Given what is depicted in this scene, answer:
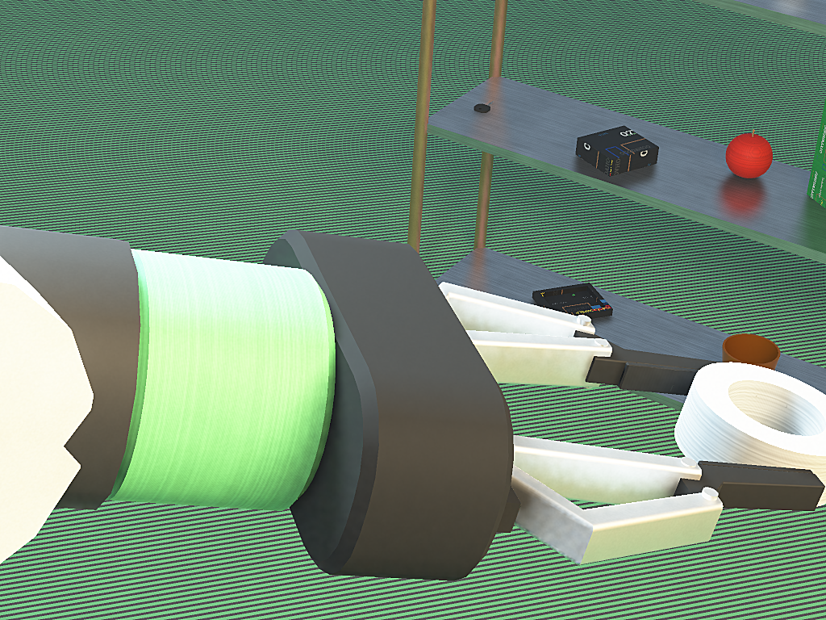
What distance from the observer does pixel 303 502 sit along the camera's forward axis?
478 mm

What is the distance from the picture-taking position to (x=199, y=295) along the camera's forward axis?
45.7cm

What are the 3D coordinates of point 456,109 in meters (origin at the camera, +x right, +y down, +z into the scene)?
(0.062, -0.287, 2.525)

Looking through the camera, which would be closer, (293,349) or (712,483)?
(293,349)

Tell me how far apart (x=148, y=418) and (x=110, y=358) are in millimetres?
19

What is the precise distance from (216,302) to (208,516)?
1.77 metres

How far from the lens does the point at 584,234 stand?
2.87 meters

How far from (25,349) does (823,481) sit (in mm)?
248

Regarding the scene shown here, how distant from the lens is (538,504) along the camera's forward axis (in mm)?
467

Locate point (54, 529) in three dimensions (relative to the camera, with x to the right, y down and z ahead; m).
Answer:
(-0.439, 0.268, 2.159)

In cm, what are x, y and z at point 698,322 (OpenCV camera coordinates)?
(43.0, 1.9, 265.8)

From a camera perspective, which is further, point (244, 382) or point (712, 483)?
point (712, 483)

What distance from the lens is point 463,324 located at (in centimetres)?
56.7

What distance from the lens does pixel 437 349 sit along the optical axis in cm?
47.2

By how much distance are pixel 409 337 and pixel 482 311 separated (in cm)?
9.5

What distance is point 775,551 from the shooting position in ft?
7.23

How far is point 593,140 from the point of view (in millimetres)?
2405

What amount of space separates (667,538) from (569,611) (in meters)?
1.64

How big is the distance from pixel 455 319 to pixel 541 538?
0.07 metres

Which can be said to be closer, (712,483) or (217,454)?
(217,454)

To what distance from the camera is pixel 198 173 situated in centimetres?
297.2
